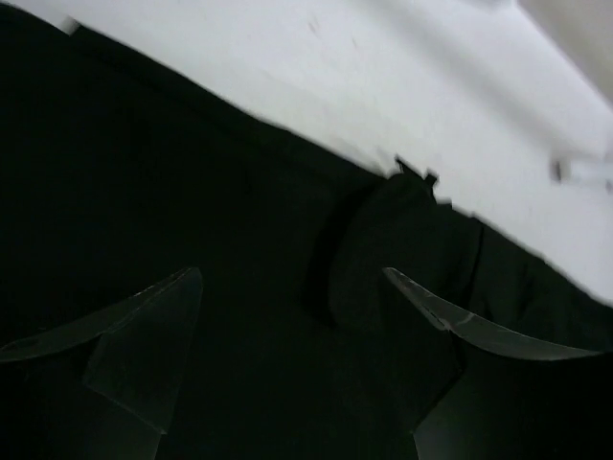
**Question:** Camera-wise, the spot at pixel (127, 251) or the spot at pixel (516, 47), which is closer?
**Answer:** spot at pixel (127, 251)

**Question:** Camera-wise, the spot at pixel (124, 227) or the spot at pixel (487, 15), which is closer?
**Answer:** spot at pixel (124, 227)

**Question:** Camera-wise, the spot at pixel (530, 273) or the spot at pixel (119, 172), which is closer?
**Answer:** spot at pixel (119, 172)

